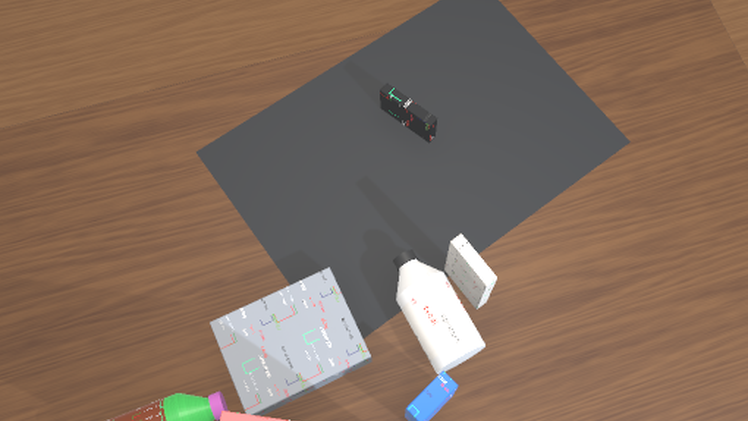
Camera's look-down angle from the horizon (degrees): 70 degrees
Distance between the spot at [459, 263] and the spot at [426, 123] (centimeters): 21 cm
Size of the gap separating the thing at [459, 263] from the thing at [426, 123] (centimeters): 17 cm
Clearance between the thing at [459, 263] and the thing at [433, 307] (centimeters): 1 cm
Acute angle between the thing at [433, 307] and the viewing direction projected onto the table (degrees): 24 degrees
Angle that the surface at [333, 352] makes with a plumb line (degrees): 90 degrees
